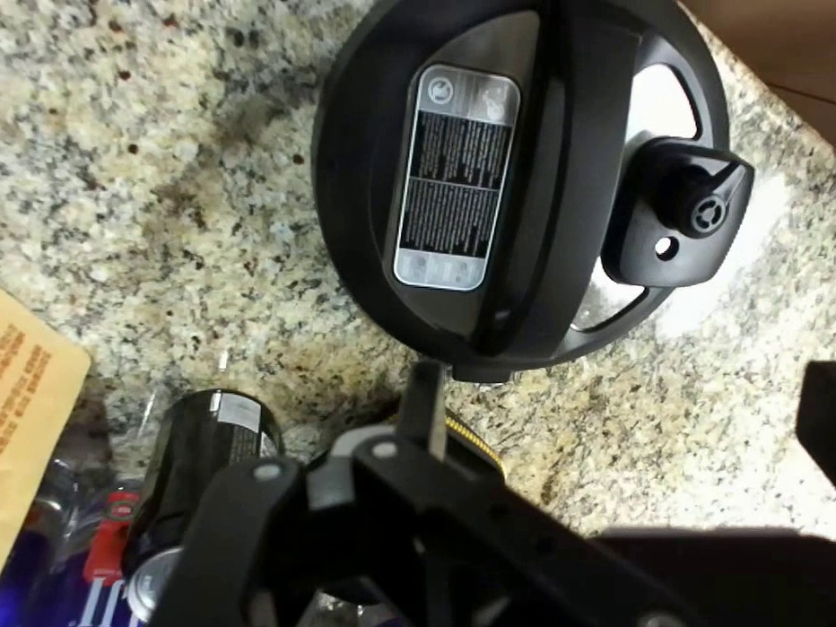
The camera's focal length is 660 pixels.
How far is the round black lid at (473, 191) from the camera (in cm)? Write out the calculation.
Real span ≈ 21.0 cm
Endpoints: (313, 191), (750, 191)
Span in the image = 750 − 313 = 437 px
Distance from the camera = focal length × real span ÷ span in the image = 660 × 21.0 ÷ 437 = 31.7 cm
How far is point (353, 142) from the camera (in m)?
0.285
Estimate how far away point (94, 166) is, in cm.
31.0
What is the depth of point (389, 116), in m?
0.284
